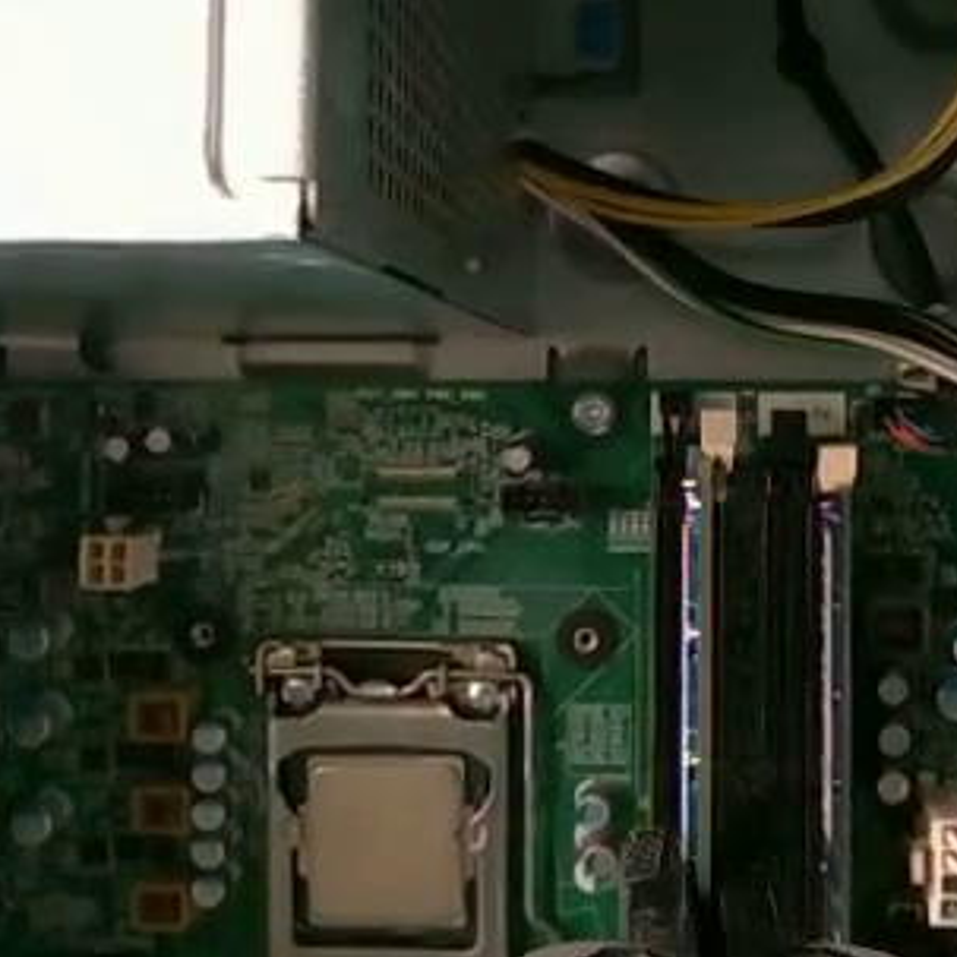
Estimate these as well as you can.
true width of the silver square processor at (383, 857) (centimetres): 3.0
